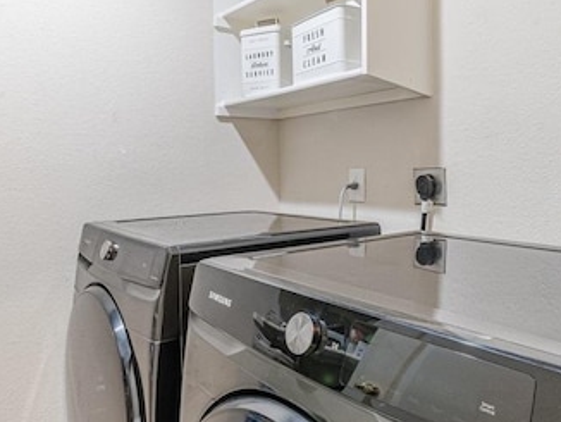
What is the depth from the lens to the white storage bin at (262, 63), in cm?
169.3
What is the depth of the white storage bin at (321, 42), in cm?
141.8
